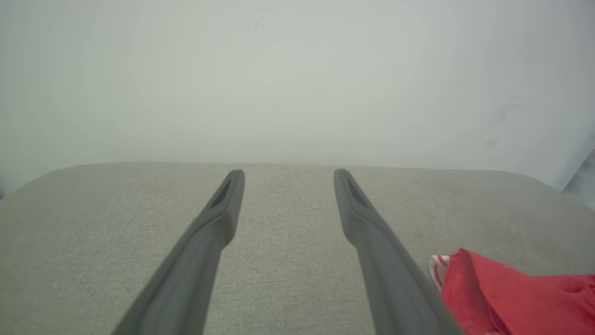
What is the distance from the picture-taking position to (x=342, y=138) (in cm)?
64.0

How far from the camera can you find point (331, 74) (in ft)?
1.83

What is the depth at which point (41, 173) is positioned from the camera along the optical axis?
57.4 centimetres

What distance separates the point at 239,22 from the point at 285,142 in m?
0.30

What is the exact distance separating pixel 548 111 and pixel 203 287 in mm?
1056

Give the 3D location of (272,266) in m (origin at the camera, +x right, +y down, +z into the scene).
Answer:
(-0.026, 0.117, 0.244)

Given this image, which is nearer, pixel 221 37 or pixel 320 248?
pixel 320 248

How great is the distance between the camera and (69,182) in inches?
13.96

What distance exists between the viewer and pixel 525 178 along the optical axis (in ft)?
1.70

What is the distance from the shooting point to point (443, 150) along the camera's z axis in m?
0.70

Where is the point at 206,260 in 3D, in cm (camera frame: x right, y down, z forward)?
(-2.7, 3.0, 6.7)

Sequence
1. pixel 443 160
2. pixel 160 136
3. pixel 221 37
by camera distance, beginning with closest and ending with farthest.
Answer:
1. pixel 221 37
2. pixel 160 136
3. pixel 443 160

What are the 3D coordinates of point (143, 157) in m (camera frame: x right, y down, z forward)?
(-0.401, 0.001, 0.593)

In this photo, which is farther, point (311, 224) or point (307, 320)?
point (311, 224)

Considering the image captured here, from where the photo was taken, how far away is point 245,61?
0.52m

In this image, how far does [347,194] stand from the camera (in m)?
0.09

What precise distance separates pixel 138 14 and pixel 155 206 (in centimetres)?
40.8

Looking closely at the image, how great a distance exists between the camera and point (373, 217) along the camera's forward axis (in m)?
0.08

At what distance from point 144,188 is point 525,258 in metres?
0.55

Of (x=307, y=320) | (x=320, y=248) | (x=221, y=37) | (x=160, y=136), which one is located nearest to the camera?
(x=307, y=320)

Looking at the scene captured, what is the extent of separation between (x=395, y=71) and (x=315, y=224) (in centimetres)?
46.6

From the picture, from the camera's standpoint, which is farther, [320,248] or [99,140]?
[99,140]

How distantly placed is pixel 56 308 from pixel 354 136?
62.2cm
